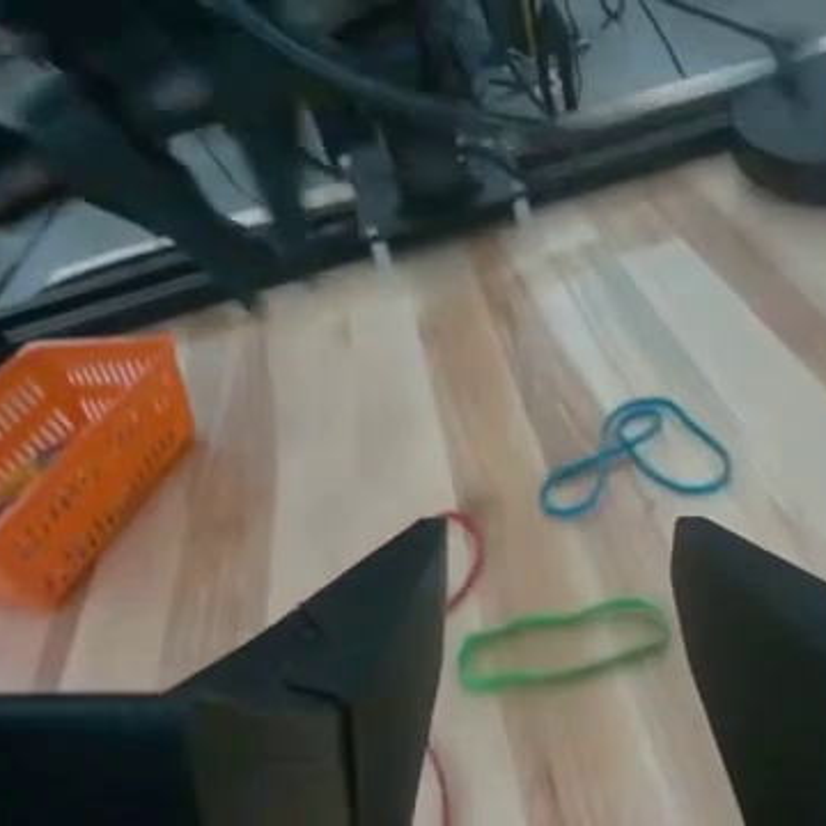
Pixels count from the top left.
* **gripper lateral delta to the orange bin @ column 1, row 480:** 0.281 meters left.
* **the orange bin ahead of fingertips along the gripper's axis:** 0.273 meters.
